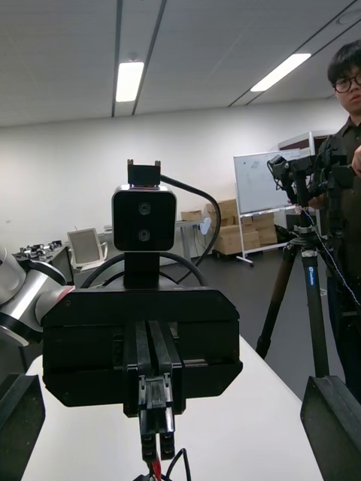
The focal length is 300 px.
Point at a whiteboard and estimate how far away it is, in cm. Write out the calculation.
Position in the image: (255, 186)
Endpoints: (266, 153), (272, 207)
Span in the image = √((272 − 266)² + (207 − 153)²) = 54 px
Real span ≈ 85.5 cm
Depth = focal length × real span ÷ span in the image = 300 × 85.5 ÷ 54 = 475.0 cm
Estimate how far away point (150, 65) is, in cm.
343.0
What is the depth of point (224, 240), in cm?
477.0
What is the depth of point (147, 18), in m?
2.649
